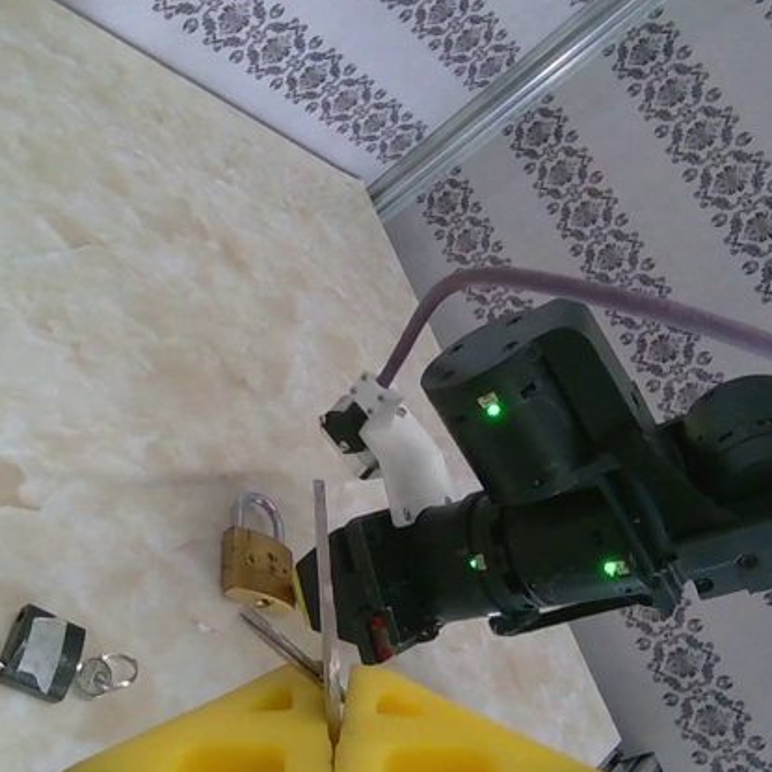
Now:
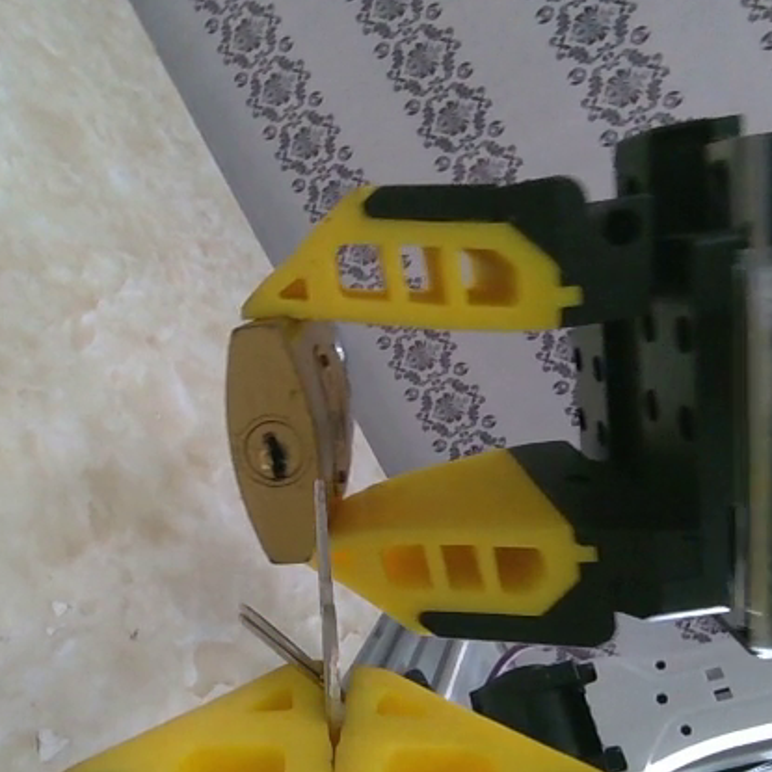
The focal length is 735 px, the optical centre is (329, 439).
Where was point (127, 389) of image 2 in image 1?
hidden
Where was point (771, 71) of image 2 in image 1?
out of view
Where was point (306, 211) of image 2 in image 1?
hidden
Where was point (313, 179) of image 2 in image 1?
hidden
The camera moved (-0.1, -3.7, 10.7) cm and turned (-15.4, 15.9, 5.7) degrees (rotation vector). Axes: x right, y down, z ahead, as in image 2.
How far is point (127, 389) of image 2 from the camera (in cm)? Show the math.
Match in image 1: hidden, so can't triangulate
Depth ≈ 42.9 cm
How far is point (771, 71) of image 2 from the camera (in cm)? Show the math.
Match in image 1: out of view, so can't triangulate
Depth ≈ 58.4 cm
